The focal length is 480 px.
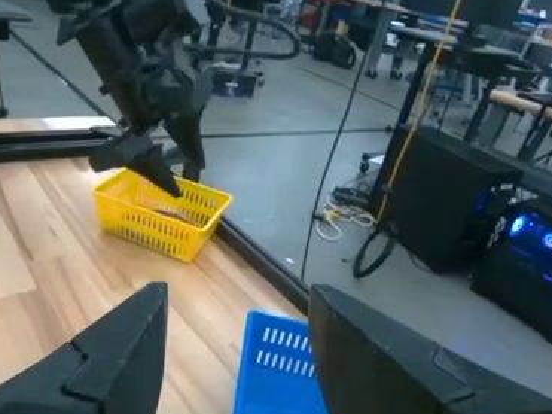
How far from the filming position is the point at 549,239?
7.343 ft

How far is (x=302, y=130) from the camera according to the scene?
13.464 ft

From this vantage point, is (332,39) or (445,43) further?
(332,39)

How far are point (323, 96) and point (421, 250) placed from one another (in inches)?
122.52

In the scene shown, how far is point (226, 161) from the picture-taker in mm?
3120

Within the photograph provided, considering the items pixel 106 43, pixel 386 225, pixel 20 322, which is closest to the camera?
pixel 20 322

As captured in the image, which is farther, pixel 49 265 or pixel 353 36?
pixel 353 36

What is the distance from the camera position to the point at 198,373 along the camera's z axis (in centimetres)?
42.7

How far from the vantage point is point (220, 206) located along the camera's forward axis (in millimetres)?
634

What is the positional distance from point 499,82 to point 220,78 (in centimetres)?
229.7

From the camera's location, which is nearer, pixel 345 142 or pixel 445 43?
pixel 445 43

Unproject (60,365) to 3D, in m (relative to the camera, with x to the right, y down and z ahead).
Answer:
(-0.030, 0.022, 0.062)

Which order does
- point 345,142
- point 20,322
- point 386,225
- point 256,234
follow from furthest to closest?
1. point 345,142
2. point 386,225
3. point 256,234
4. point 20,322

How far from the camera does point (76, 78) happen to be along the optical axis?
3856 millimetres

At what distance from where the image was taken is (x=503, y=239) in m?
2.39

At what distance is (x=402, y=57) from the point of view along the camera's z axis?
6328mm

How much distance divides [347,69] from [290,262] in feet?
15.83

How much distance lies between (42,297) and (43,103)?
3.23m

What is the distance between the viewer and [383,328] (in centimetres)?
8.4

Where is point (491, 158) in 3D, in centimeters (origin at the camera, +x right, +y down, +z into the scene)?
(98.8, -22.3, 242.2)

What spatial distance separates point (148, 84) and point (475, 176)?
206.3 cm

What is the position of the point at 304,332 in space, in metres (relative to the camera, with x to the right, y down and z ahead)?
(0.024, 0.113, 0.440)

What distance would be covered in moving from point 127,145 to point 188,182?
17.3 centimetres
